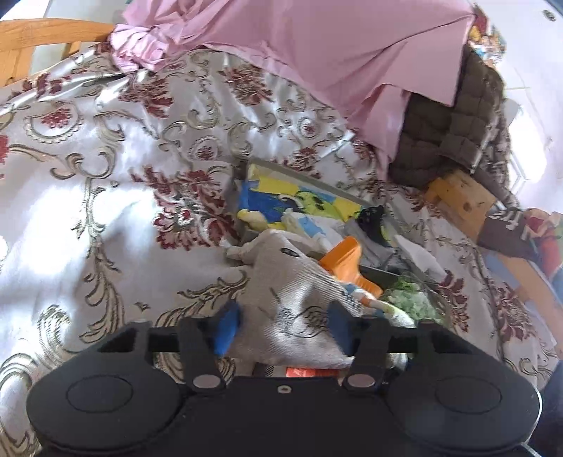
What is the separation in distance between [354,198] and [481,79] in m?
0.701

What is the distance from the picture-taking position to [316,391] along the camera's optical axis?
0.191ft

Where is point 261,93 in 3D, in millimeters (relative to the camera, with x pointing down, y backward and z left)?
(-379, -590, 59)

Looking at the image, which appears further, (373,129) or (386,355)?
(373,129)

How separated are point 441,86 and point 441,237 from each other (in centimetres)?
54.9

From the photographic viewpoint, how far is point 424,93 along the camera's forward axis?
2.263ft

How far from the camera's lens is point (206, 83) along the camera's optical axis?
506 mm

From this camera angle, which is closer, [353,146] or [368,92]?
[353,146]

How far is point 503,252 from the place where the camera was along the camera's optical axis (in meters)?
0.508

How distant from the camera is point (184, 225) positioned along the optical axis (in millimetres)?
271

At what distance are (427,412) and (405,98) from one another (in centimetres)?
93.9

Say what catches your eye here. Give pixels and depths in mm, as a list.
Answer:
- satin bedspread (106,148): 230 mm

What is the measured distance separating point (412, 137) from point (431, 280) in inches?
24.14

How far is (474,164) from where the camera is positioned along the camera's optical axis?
24.52 inches

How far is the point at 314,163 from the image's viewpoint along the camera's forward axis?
0.591 meters

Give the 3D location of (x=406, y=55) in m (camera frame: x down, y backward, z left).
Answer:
(-0.706, -0.720, -0.456)

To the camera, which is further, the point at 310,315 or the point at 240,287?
the point at 240,287

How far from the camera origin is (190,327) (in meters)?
0.090
